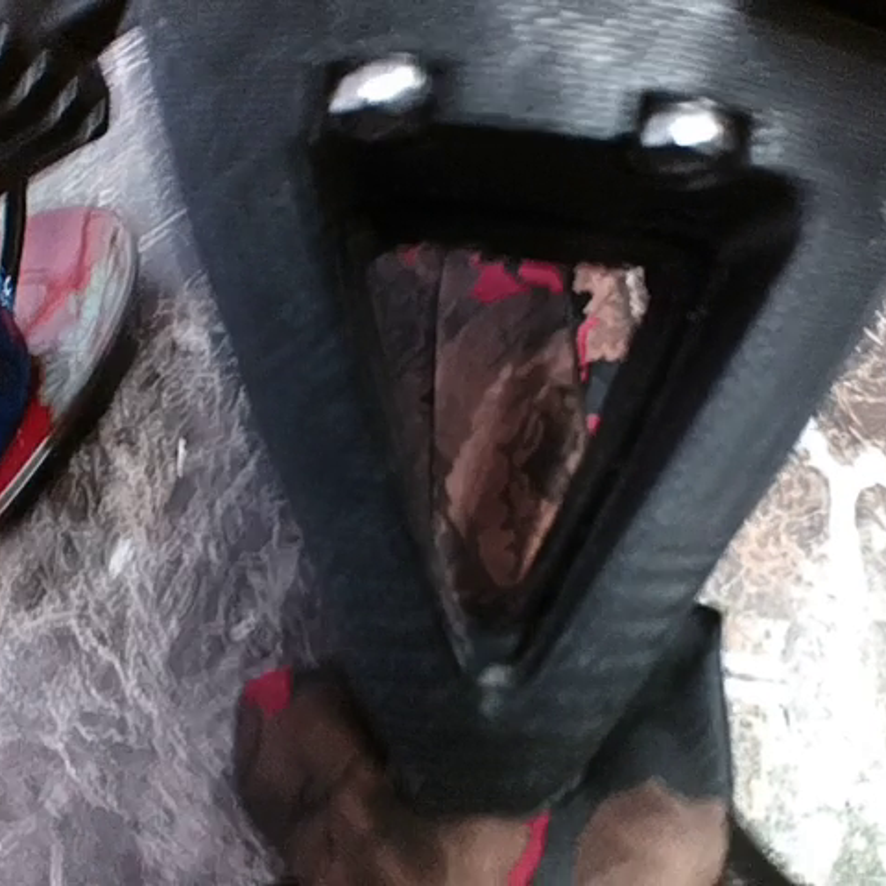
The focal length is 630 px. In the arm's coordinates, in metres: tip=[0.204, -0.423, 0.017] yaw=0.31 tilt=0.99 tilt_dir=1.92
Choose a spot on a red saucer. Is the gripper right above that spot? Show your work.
Red saucer: pixel (76, 287)
Going straight down, the gripper lands at: (532, 781)
Gap right in the image ≈ -0.150 m
Gap up in the image ≈ 0.135 m
Image right, in the arm's axes = (cos(yaw), sin(yaw)) = (cos(0.31), sin(0.31)) = (0.952, 0.305)
Image up, in the arm's axes = (-sin(yaw), cos(yaw)) = (-0.305, 0.952)
Move = gap right × image right + gap up × image up = -0.150 × (0.952, 0.305) + 0.135 × (-0.305, 0.952) = (-0.184, 0.083) m
New position = tip + move = (0.204, -0.423) + (-0.184, 0.083) = (0.020, -0.340) m
Length of the move = √((-0.184)² + 0.083²) = 0.202 m
Lined up (within 0.02 m)? 0.202 ≥ 0.02, so no
